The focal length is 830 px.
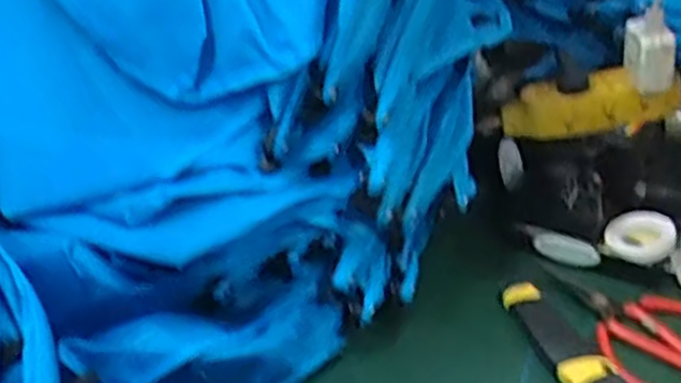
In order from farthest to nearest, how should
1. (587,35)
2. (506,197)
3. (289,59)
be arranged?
1. (587,35)
2. (506,197)
3. (289,59)

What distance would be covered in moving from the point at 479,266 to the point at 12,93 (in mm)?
414

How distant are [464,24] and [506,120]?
0.11 metres

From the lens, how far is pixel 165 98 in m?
0.66

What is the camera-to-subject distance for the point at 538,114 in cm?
72.9

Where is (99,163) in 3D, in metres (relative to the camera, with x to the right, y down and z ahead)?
(-0.186, -0.021, 0.672)

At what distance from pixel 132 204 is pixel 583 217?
0.37 metres

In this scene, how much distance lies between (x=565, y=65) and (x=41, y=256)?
46.0cm

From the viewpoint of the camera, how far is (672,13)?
78.6cm

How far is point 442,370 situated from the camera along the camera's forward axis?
0.64 m

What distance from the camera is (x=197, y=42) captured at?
62.0 cm

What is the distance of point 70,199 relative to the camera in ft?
2.20

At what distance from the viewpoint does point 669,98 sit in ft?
2.31

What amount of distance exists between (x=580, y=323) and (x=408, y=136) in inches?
8.13

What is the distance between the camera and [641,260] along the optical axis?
2.277 feet

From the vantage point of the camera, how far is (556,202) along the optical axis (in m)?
0.72

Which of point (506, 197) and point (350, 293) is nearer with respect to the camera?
point (350, 293)

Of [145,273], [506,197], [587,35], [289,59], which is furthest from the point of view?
[587,35]

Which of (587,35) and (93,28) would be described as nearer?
(93,28)

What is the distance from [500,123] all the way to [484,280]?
0.15 metres

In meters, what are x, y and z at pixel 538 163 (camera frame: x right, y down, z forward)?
(0.183, -0.026, 0.752)

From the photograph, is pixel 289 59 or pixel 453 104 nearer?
pixel 289 59

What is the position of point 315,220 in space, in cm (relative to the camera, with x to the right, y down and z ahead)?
(-1.8, 2.2, 62.7)
